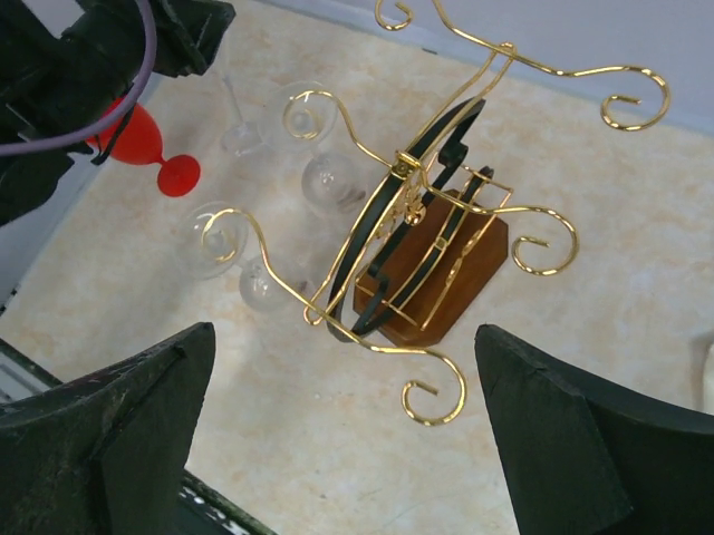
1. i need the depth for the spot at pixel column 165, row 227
67.0 cm
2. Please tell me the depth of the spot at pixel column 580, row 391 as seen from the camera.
8.7 cm
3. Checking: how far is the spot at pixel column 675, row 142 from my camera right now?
57.8 cm
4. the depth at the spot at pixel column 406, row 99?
66.3 cm
